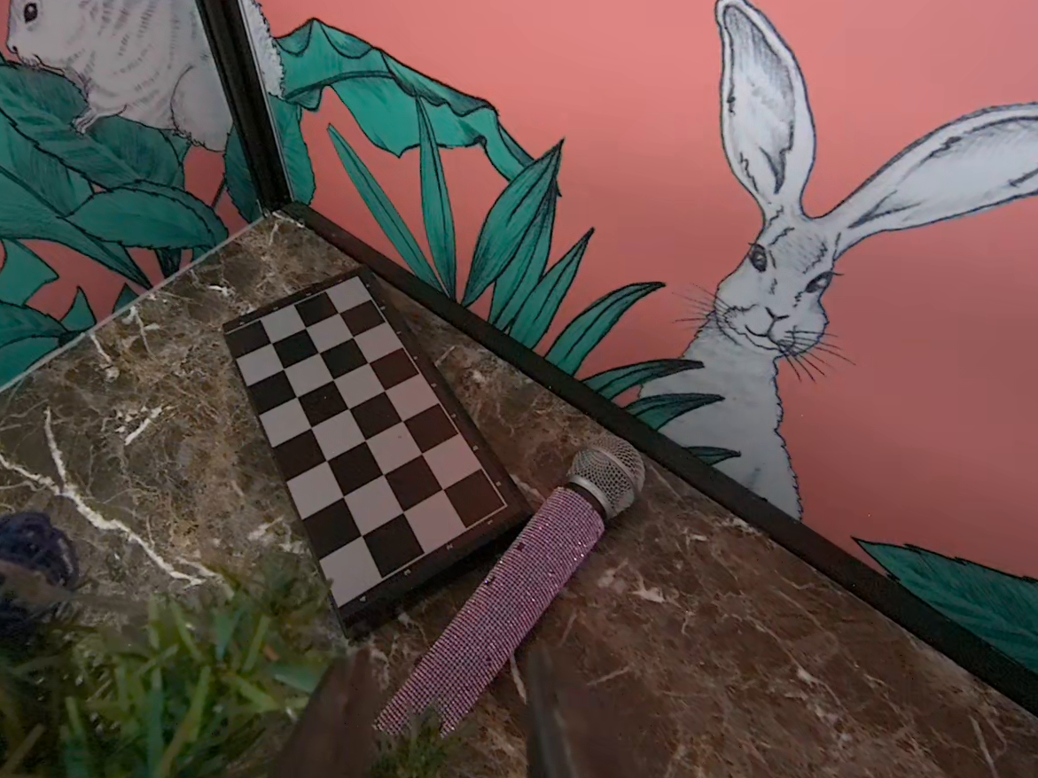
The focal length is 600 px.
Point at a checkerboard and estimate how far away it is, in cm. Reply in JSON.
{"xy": [403, 493], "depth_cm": 42.2}
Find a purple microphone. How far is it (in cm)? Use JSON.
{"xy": [545, 556], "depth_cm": 38.2}
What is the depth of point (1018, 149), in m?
0.26
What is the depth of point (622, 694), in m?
0.36
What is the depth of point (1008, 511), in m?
0.34
